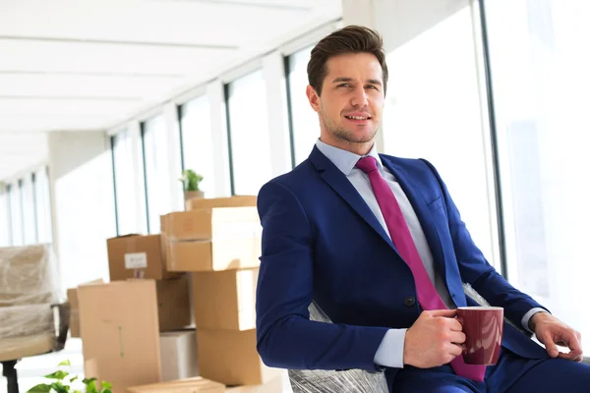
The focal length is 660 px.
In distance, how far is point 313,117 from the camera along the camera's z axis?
538 centimetres

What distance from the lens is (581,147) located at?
298 cm

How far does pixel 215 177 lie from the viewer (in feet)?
21.7

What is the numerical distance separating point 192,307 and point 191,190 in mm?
1593

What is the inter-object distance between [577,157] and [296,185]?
220cm

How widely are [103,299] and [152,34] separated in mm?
2404

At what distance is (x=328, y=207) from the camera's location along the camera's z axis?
1.21 m

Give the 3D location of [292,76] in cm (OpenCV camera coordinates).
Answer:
(-2, -102, 559)

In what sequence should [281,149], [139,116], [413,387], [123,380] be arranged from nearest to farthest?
[413,387]
[123,380]
[281,149]
[139,116]

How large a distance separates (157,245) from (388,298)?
2.36 metres

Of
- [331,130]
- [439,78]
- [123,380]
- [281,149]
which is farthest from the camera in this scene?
[281,149]

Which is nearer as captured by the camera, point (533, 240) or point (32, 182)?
point (533, 240)

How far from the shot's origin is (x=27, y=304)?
11.8 ft

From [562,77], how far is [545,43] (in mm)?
195

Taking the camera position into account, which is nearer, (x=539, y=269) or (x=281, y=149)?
(x=539, y=269)

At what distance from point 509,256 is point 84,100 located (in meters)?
5.18

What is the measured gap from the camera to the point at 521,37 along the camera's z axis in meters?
3.32

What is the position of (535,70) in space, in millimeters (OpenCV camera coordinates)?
(1163, -611, 3195)

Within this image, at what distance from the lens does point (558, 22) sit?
3.06 metres

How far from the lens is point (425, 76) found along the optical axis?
385 cm

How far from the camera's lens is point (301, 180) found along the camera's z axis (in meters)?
1.24

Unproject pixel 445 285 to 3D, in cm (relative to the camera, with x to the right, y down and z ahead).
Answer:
(28, 17, 124)

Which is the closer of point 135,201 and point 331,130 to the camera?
point 331,130
